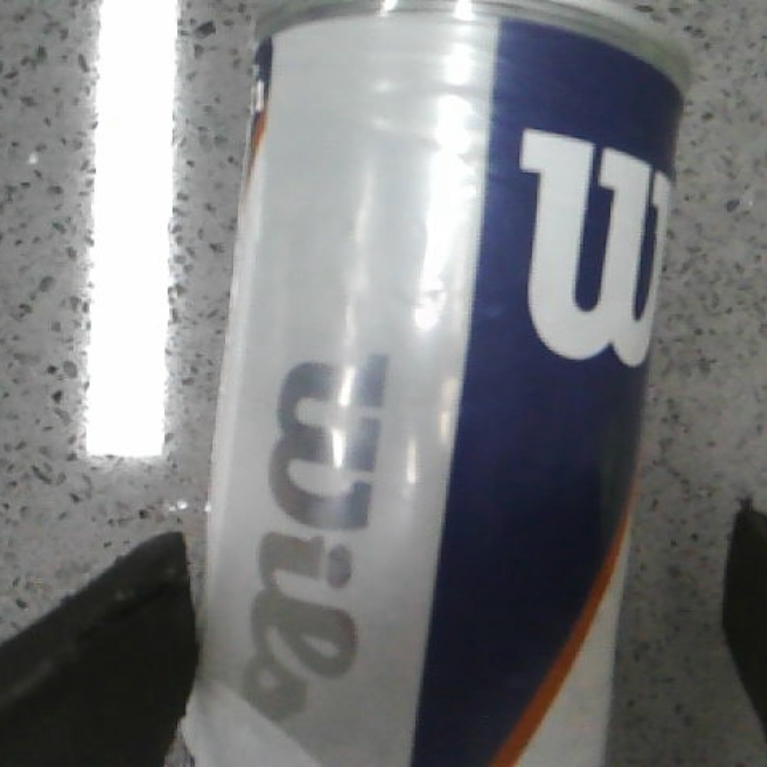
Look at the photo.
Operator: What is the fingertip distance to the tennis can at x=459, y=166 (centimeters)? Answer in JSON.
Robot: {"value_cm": 6}
